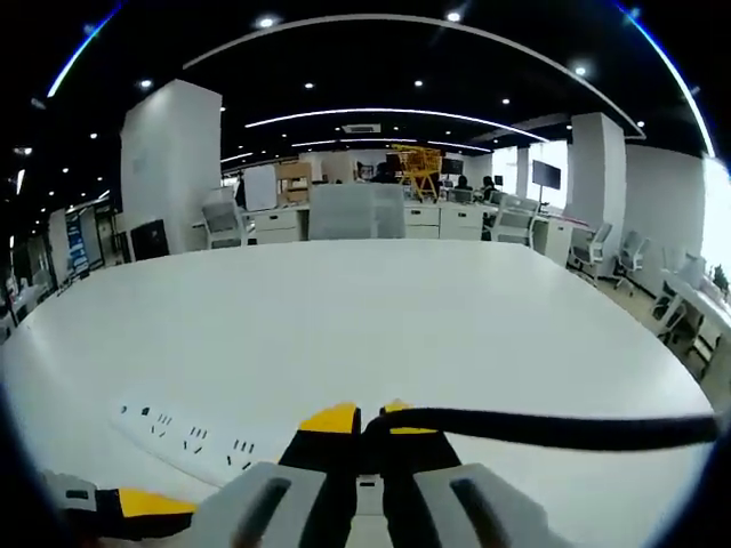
**Please report the distance between the lens and the surface at (x=274, y=424). (in millimeters)**
147 mm

**Find the depth of the surface at (x=189, y=164). (in millimeters)**
1818 mm

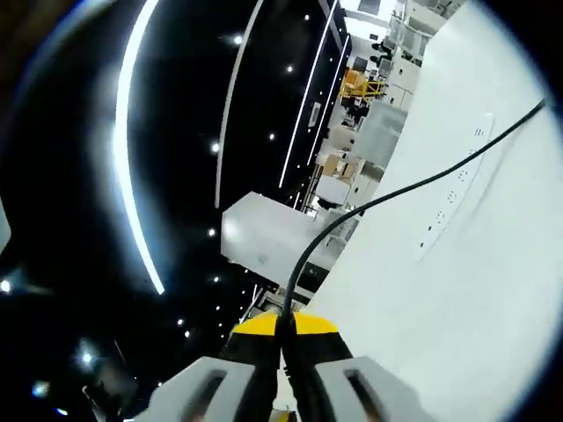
**Please report the distance between the lens and the surface at (x=153, y=131). (in millimeters)**
1553 mm

**Find the depth of the surface at (x=310, y=174). (in millimeters)**
4619 mm

